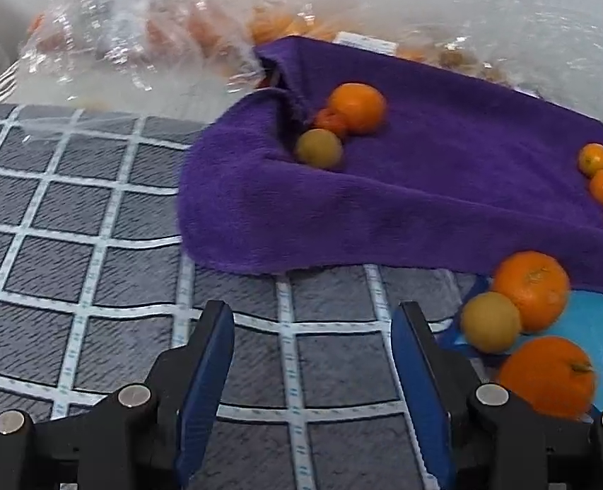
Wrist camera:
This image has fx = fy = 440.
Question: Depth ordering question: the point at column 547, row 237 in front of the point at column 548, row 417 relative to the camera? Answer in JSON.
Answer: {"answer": false}

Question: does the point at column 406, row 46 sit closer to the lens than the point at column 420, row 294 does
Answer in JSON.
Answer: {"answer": false}

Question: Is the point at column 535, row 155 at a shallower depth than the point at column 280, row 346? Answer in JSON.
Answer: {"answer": false}

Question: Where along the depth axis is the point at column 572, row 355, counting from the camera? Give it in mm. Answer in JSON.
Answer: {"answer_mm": 142}

